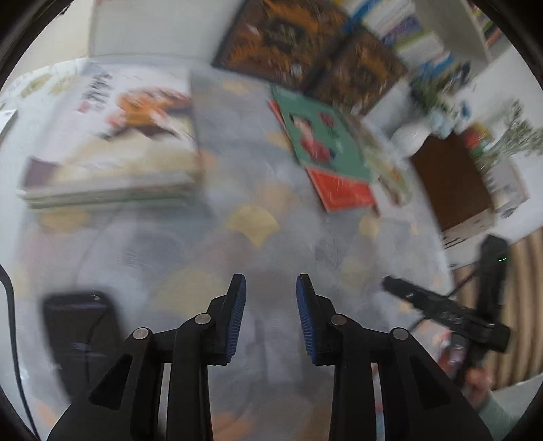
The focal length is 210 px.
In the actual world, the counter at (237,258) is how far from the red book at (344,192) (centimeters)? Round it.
Best guess: 19 centimeters.
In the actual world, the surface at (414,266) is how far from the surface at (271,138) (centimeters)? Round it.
Best guess: 35 centimeters.
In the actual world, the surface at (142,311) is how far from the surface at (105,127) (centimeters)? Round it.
Best guess: 17 centimeters.
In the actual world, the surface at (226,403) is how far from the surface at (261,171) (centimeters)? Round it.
Best guess: 24 centimeters.
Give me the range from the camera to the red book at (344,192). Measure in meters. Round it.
I'd say 0.29 meters.
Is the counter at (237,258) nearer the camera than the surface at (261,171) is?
yes
